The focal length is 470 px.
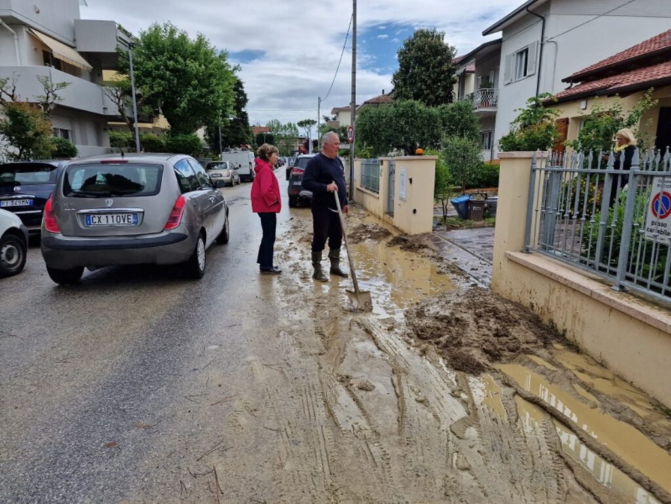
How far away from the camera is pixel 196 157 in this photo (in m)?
34.8

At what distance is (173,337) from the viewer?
4438 mm

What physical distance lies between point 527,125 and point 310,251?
681 centimetres

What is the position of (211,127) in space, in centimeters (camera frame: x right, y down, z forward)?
(-1361, -1368, 5156)

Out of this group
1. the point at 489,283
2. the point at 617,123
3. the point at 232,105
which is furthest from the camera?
the point at 232,105

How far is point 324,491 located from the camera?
7.79 ft

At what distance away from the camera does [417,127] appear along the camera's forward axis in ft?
82.2

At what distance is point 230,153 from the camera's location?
36.4m

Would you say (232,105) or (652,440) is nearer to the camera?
(652,440)

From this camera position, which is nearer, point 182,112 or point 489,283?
point 489,283

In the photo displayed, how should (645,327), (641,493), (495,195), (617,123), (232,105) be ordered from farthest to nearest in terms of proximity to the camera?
1. (232,105)
2. (495,195)
3. (617,123)
4. (645,327)
5. (641,493)

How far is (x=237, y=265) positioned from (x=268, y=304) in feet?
6.96

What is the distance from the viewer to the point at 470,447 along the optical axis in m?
2.75

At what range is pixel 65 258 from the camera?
5641 mm

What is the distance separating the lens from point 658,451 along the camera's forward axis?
271cm

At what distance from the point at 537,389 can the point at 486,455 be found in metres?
1.01

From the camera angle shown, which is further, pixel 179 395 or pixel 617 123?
pixel 617 123

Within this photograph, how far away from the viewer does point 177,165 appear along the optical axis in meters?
6.50

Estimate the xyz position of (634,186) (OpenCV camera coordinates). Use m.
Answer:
(2.21, -0.49, 3.46)

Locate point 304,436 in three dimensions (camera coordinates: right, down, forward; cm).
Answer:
(-19, 112, 284)

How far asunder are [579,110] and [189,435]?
11.7m

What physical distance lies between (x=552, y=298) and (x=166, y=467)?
11.7ft

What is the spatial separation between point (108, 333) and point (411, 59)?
30.6 meters
